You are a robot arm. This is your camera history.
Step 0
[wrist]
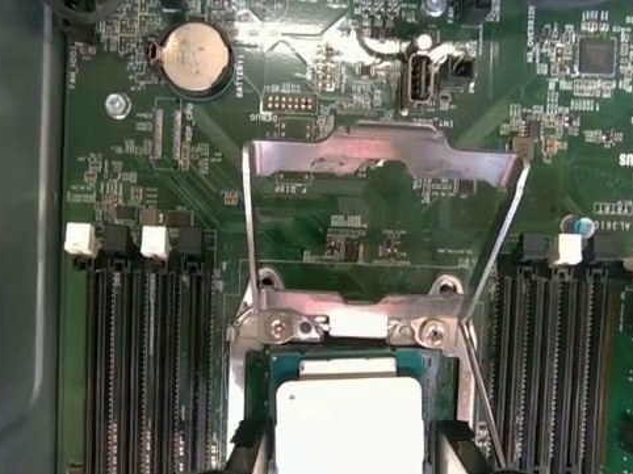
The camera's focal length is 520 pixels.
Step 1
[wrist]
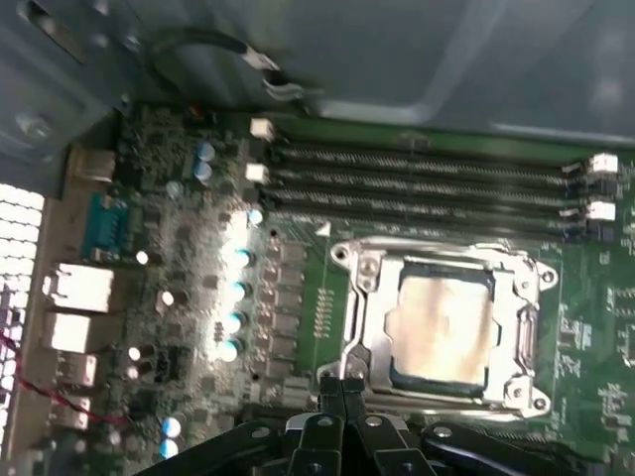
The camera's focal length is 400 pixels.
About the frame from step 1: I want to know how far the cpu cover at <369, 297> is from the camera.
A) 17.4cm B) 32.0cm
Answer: A
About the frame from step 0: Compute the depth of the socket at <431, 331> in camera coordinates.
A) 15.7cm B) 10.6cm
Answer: A
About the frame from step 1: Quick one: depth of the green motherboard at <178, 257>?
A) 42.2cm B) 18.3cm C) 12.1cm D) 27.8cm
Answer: B
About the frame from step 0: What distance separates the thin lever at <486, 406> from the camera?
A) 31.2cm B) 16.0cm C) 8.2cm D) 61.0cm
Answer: B
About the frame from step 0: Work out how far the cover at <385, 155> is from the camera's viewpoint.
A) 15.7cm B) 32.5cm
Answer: A
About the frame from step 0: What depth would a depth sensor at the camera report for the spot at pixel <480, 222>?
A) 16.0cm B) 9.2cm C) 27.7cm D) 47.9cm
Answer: A
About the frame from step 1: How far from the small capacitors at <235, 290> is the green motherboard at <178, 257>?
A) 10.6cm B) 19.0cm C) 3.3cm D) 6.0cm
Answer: C
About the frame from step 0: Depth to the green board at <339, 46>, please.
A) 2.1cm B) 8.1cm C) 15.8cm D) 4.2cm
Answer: C
